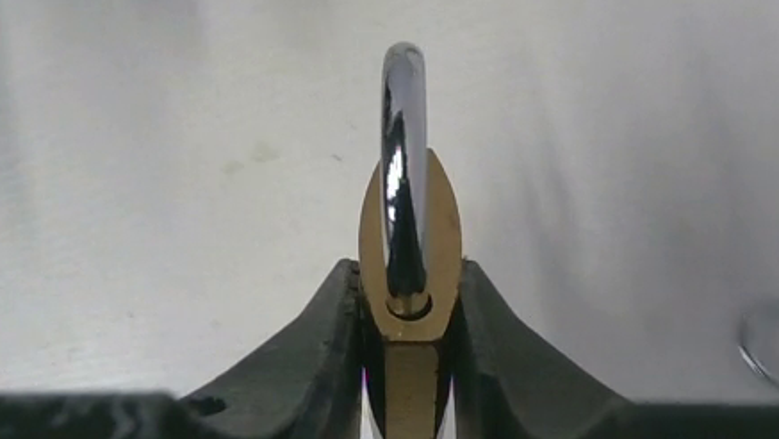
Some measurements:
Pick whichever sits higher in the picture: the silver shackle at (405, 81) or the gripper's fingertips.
the silver shackle at (405, 81)
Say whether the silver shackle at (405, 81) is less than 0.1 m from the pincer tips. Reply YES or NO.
YES
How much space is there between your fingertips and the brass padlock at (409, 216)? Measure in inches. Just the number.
2.0
